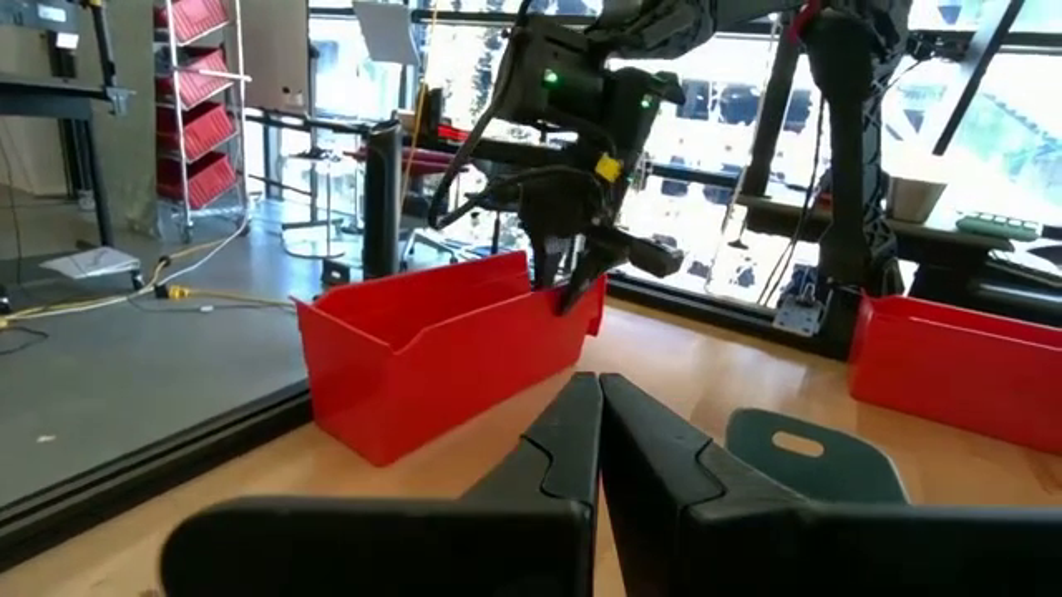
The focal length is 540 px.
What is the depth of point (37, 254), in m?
3.001
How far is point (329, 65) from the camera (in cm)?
403.5
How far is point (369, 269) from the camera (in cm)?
260.5
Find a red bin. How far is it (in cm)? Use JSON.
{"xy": [428, 340], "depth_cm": 38.0}
